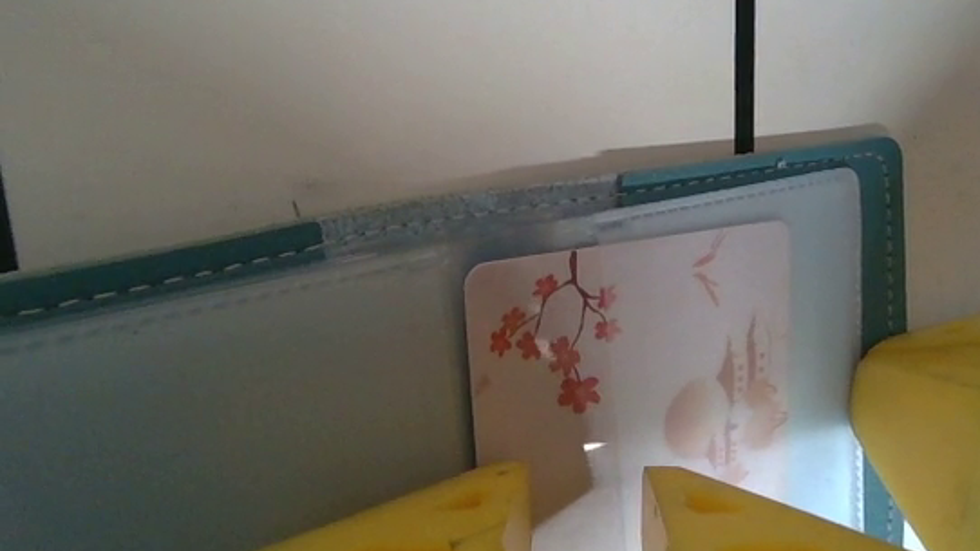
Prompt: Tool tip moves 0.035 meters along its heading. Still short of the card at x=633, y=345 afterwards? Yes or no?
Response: no

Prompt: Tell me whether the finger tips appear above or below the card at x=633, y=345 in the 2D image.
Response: below

